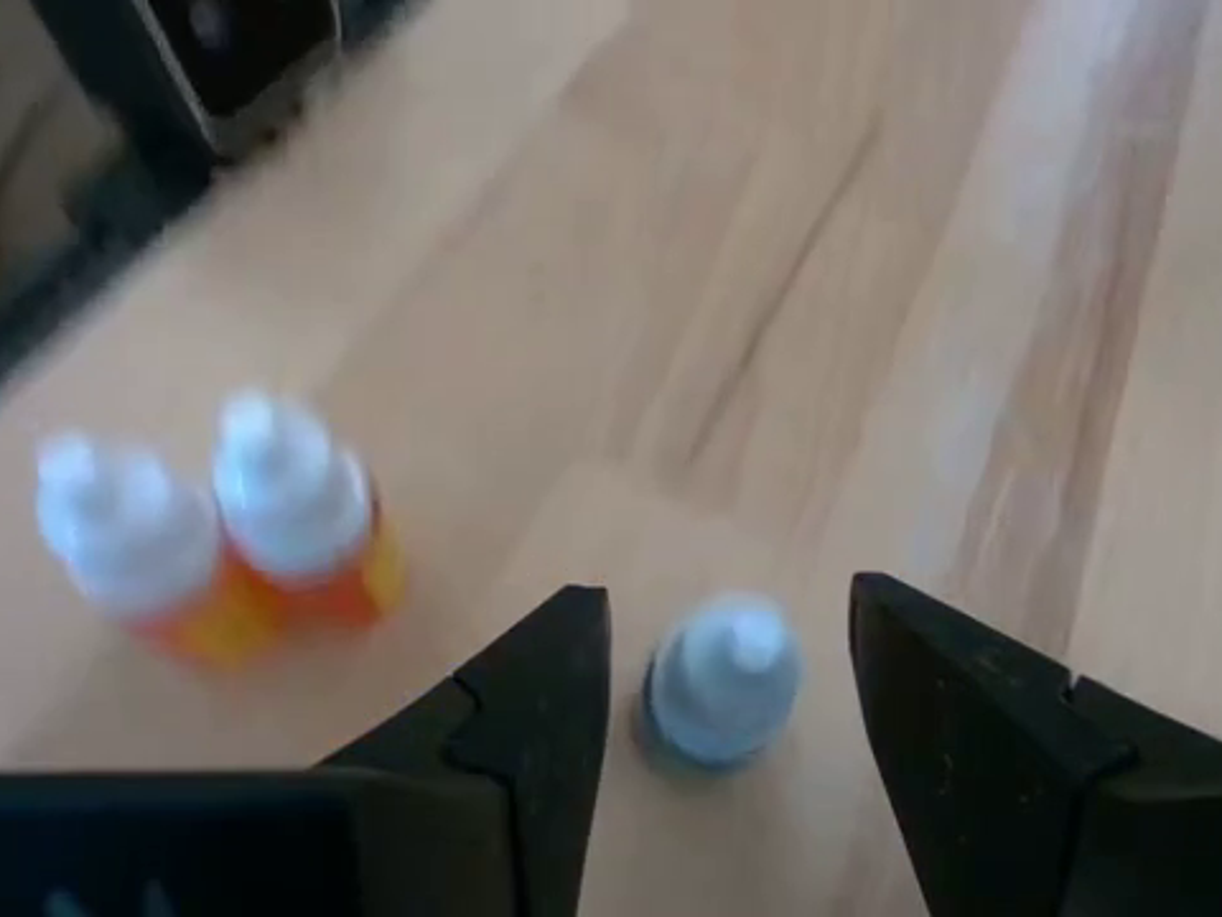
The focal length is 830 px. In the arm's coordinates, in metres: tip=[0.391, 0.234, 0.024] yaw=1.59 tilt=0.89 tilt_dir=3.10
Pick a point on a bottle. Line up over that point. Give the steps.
Bottle: pixel (721, 686)
Spot straight below the gripper: (706, 663)
Gap right in the image ≈ -0.002 m
Gap up in the image ≈ -0.012 m
Image right, in the arm's axes = (cos(yaw), sin(yaw)) = (cos(1.59), sin(1.59)) = (-0.019, 1.000)
Image up, in the arm's axes = (-sin(yaw), cos(yaw)) = (-1.000, -0.019)
Move = gap right * image right + gap up * image up = -0.002 * (-0.019, 1.000) + (-0.012) * (-1.000, -0.019) = (0.012, -0.002) m
Target = tip + move = (0.391, 0.234) + (0.012, -0.002) = (0.403, 0.232) m
Distance to move = sqrt(0.012^2 + (-0.002)^2) = 0.012 m
Lined up before moving (within 0.02 m)? 0.012 < 0.02, so yes
